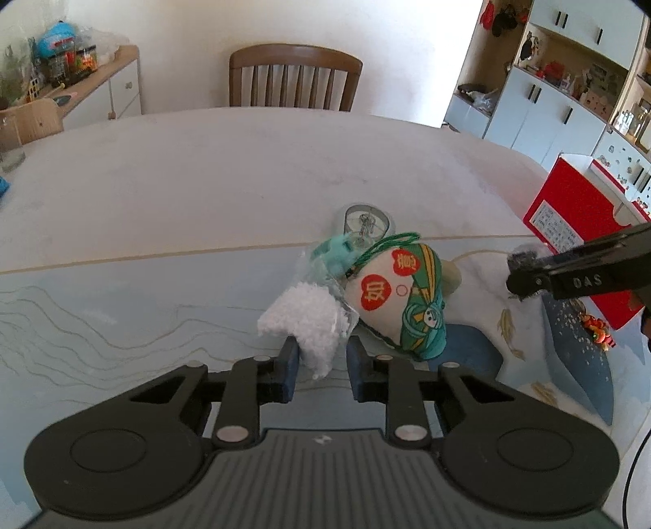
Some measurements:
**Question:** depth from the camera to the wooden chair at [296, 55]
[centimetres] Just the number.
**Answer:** 82.3

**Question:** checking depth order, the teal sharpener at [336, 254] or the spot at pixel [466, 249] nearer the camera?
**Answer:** teal sharpener at [336, 254]

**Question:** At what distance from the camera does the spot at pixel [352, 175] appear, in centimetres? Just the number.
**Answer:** 32.4

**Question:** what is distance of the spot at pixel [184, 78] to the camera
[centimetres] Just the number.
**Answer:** 83.2

